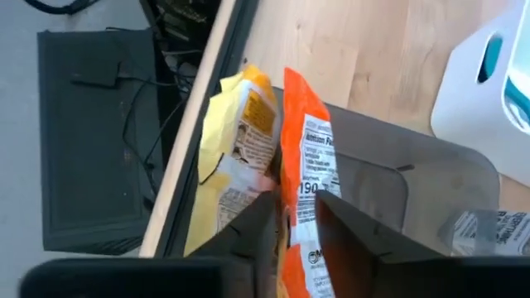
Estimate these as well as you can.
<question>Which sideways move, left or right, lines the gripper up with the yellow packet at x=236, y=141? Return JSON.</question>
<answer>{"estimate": "left"}</answer>
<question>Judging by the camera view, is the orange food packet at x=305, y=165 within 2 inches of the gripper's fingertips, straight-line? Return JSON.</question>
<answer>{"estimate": true}</answer>
